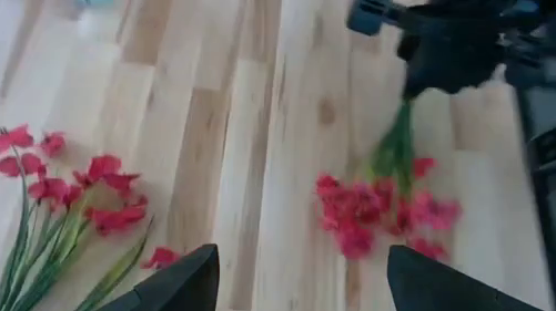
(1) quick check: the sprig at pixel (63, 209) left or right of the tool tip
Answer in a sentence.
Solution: For the sprig at pixel (63, 209), it's left.
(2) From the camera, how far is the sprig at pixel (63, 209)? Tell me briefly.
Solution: Estimated at 11.9 in.
